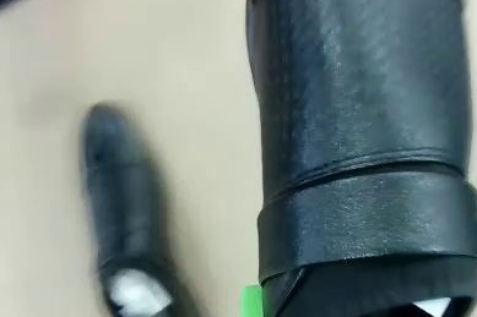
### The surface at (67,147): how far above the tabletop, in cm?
Measured up from the tabletop, the surface at (67,147) is at 0.0 cm.

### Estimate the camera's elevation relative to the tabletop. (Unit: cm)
The lens's height over the tabletop is 42.7 cm.

